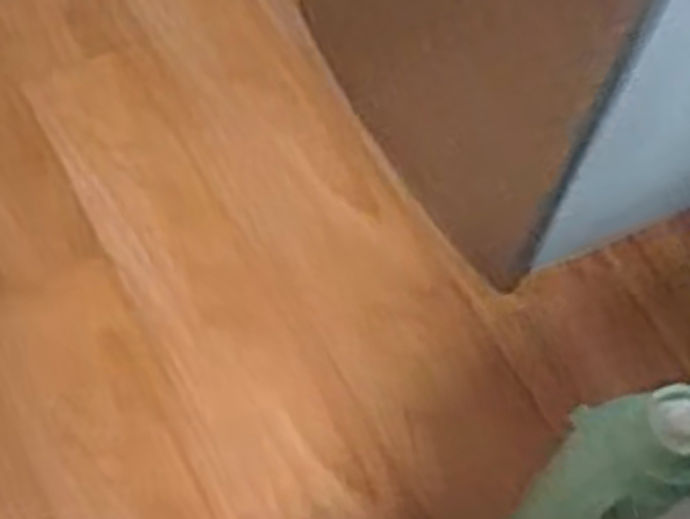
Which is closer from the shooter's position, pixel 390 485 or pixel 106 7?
pixel 390 485

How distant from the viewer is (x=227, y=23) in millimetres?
1869

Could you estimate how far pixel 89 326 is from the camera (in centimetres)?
155.7

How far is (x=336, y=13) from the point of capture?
185.9 centimetres

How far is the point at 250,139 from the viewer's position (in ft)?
5.812

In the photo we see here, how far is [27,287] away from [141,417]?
239mm

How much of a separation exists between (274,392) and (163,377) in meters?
0.142

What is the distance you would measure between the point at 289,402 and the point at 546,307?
446 mm

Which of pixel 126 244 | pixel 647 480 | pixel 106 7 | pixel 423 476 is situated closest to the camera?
pixel 647 480

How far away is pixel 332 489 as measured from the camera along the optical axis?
1.458m

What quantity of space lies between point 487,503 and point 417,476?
9.1 centimetres

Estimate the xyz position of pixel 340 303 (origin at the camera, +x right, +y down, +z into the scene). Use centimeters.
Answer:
(-0.6, 5.9, 162.9)

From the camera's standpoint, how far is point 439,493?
144.2cm

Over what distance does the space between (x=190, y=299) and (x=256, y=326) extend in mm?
94

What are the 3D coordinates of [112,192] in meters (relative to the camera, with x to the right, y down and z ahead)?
(-0.320, -0.093, 1.672)

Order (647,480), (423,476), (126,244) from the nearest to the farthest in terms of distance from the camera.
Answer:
1. (647,480)
2. (423,476)
3. (126,244)

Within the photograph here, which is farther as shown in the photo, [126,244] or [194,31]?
[194,31]

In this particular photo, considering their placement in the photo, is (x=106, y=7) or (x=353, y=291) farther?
(x=106, y=7)

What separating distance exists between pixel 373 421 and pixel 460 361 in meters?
0.141

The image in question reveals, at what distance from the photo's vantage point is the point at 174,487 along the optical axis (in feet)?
4.755

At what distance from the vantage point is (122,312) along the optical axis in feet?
5.194

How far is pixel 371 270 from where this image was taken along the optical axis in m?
1.666

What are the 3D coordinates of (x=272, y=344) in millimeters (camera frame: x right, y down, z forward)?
(-93, 110, 1584)
